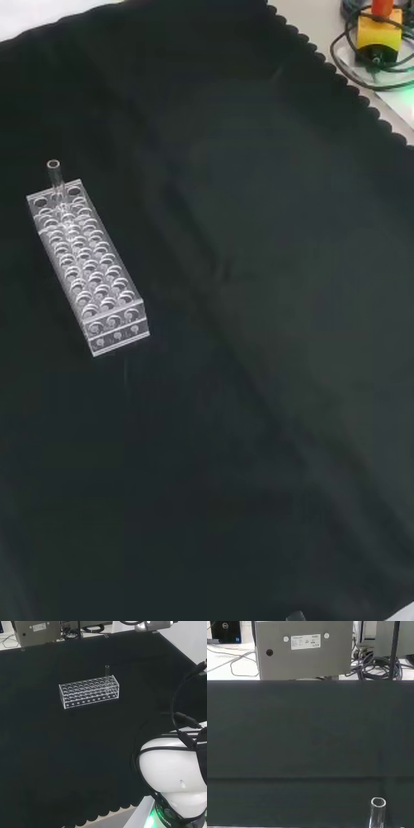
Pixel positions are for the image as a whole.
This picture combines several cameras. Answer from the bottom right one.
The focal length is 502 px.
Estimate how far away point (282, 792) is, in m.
0.779
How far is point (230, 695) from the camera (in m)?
1.004
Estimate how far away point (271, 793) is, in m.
0.775
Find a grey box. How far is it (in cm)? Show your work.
Location: (301, 640)
Endpoints: (256, 640), (351, 640)
Size in pixels = 351 - 256 = 95 px
Physical size ≈ 40.4 cm
Distance = focal length × physical size / size in pixels = 502 × 40.4 / 95 = 213.5 cm
